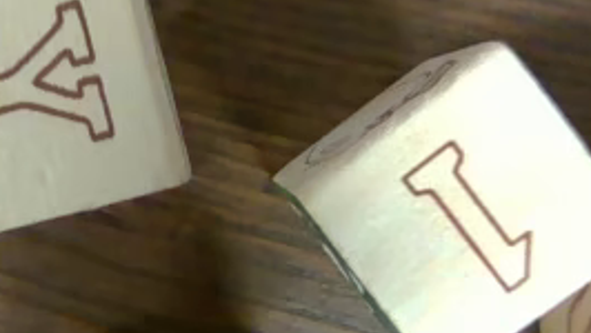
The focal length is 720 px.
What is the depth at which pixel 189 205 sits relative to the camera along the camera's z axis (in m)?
0.117

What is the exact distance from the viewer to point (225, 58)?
0.117 metres

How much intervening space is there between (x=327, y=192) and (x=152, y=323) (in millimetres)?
45

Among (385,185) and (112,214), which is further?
(112,214)

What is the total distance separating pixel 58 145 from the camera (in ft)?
0.273

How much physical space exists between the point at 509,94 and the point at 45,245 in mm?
72

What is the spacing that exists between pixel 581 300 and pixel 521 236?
0.084 ft

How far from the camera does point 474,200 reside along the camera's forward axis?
3.59 inches

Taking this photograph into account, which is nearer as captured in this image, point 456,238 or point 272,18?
point 456,238

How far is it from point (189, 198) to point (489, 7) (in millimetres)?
56

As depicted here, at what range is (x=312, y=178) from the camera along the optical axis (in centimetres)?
9.1

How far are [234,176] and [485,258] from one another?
4.3 cm

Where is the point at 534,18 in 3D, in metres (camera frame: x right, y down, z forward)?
(0.037, -0.023, 0.125)

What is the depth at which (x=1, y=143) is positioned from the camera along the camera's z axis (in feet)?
0.270

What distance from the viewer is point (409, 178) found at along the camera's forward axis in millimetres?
90

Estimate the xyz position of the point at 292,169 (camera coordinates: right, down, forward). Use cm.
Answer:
(-0.1, 0.1, 10.8)

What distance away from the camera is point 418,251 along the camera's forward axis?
9.1cm

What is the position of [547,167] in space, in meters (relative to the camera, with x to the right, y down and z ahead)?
(0.029, 0.000, 0.092)

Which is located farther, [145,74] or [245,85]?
[245,85]

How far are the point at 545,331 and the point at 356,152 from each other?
54mm

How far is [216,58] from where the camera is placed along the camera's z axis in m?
0.117
